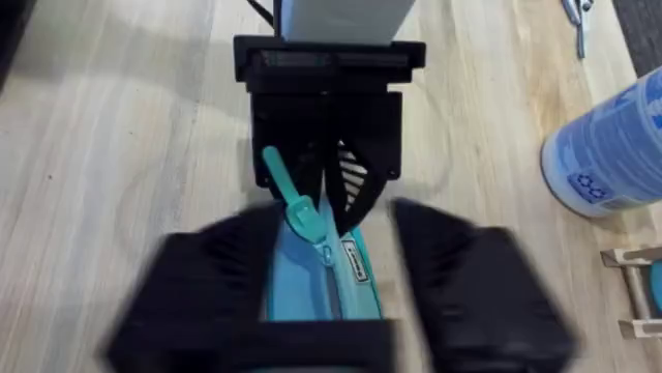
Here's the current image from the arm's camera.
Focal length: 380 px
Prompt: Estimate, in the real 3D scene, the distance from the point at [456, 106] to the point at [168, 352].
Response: 383 mm or so.

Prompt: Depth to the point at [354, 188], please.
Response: The camera is 241 mm from the point at [354, 188].

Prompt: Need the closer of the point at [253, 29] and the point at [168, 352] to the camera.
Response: The point at [168, 352] is closer.

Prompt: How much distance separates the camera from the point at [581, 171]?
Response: Maybe 365 mm.

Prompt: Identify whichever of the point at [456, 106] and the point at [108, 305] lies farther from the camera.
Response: I think the point at [456, 106].

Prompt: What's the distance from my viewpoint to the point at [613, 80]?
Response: Estimated at 492 mm.

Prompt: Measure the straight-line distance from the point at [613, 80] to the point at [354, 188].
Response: About 452 mm apart.

